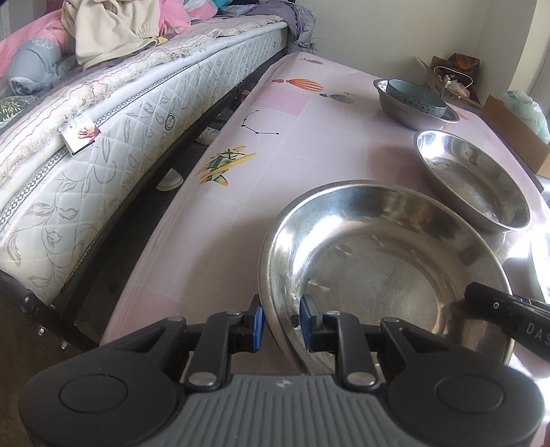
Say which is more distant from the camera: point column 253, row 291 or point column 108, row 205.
Point column 108, row 205
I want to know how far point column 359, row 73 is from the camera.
About 0.607 m
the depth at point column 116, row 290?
About 0.642 m
